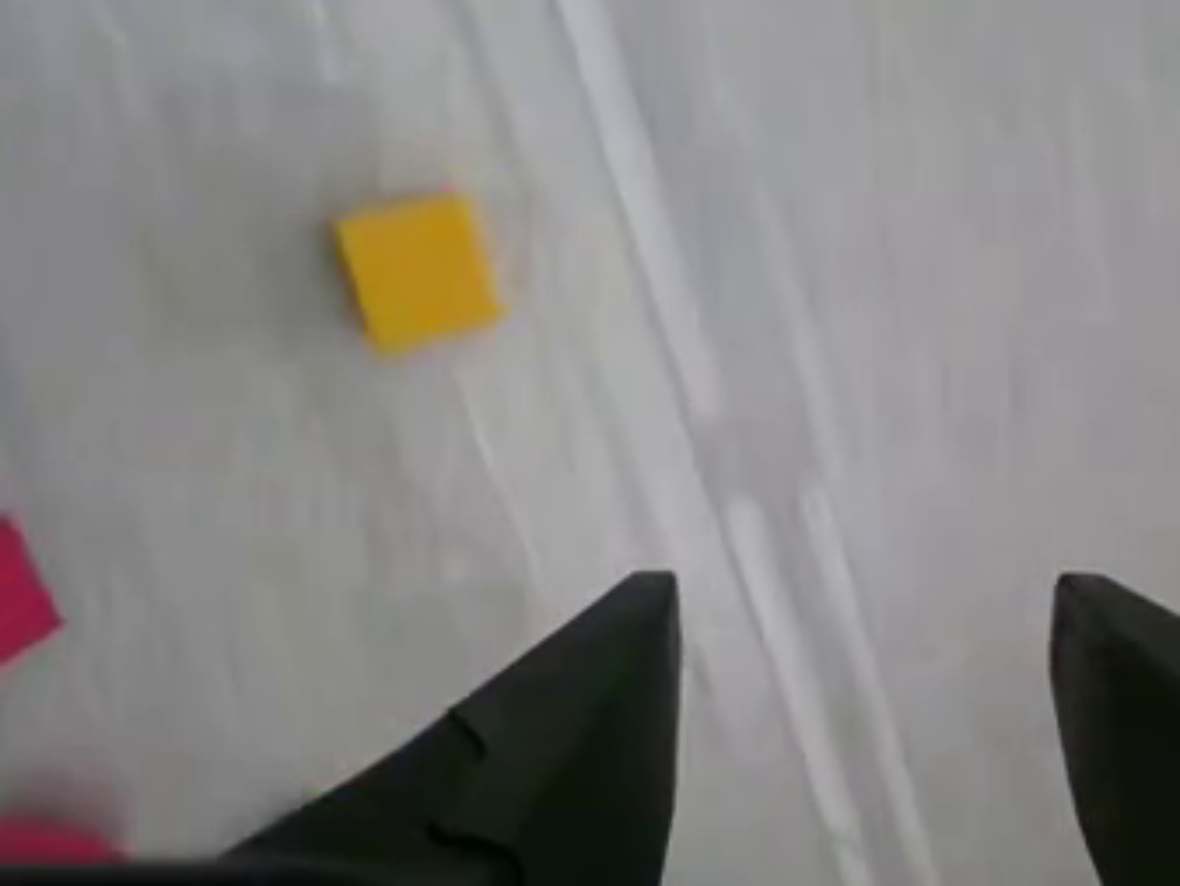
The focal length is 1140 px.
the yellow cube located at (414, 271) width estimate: 33 millimetres
